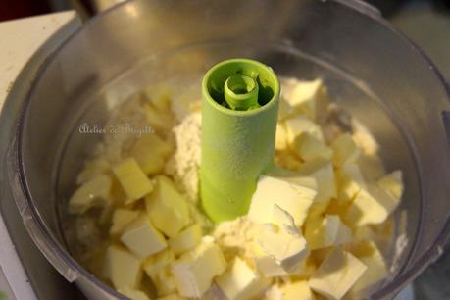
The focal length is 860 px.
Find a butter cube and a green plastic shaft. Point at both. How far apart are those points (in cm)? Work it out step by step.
Butter cube: pixel (280, 198), depth ≈ 38.4 cm
Green plastic shaft: pixel (235, 133), depth ≈ 36.6 cm
Gap in the image plane ≈ 3.5 cm
Depth gap = 38.4 - 36.6 = 1.8 cm
Total distance = √(gap in the image plane² + depth gap²) = √(3.5² + 1.8²) = 3.9 cm
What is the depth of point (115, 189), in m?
0.429
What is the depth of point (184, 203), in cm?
41.4
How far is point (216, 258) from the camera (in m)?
0.395
